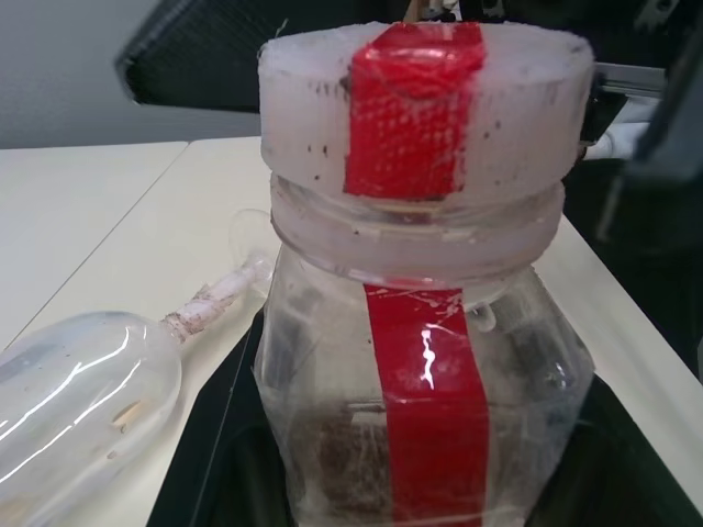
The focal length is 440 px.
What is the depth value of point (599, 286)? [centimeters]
about 28.7 cm
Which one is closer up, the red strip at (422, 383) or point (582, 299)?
the red strip at (422, 383)
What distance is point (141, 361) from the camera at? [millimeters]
about 192 mm
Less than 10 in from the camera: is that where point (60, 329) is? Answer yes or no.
yes
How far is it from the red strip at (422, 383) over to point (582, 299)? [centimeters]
about 26.7 cm
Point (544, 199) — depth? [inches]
about 2.3 in
